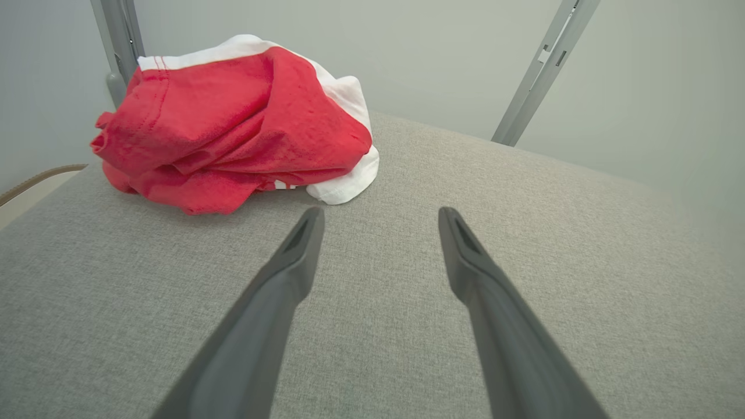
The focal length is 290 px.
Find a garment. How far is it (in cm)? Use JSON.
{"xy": [233, 124], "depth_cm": 20.4}
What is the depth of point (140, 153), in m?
0.164
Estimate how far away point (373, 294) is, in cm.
21.6
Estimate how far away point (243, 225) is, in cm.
23.6
